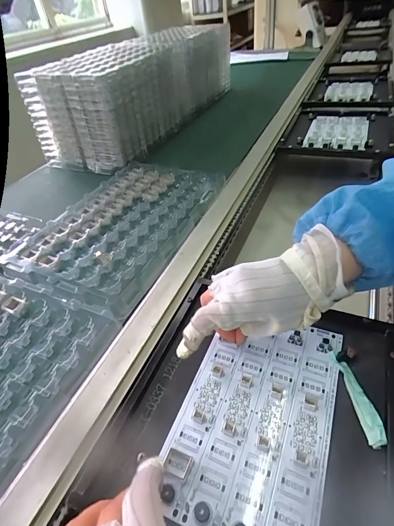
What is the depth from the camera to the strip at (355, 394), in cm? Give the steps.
Opposite edges: (335, 352), (380, 449)
Actual size across the view ≈ 9.8 cm
Apparent size = √((380 - 335)² + (449 - 352)²) = 107 px
Focal length ≈ 310 px
Depth = focal length · actual size / apparent size = 310 · 9.8 / 107 = 28.4 cm
